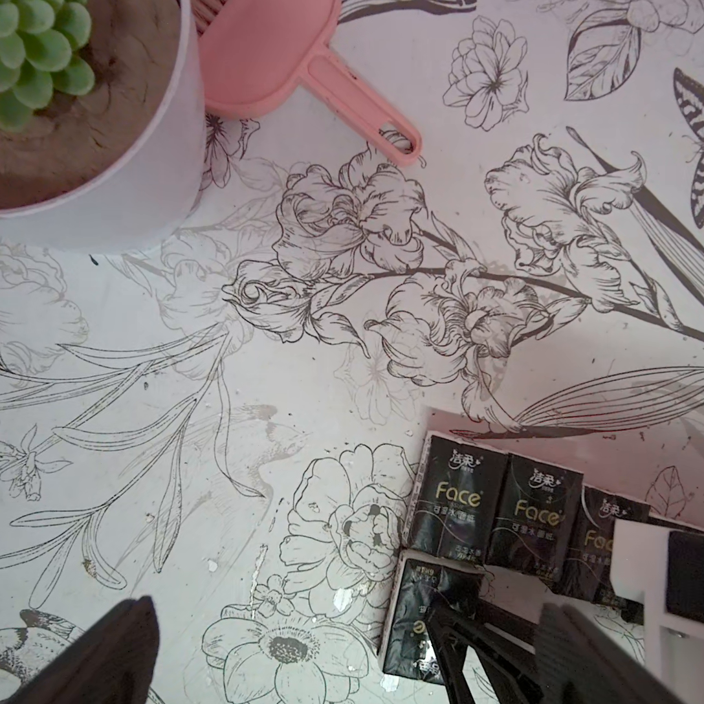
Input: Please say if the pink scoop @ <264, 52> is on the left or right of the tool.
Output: Left, judging by the image.
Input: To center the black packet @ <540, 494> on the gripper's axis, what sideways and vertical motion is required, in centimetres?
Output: Move the gripper 10.8 centimetres right and 8.0 centimetres down.
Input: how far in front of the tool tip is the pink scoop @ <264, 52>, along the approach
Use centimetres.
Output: It's 24.0 centimetres.
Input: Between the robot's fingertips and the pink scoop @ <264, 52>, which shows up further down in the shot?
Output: The robot's fingertips are further down in the shot.
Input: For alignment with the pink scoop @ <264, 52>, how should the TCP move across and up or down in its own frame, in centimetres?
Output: To center the pink scoop @ <264, 52> on the tool axis, the gripper moves 5.0 centimetres left and 13.2 centimetres up.
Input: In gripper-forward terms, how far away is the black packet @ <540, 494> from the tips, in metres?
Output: Something like 0.134 metres.
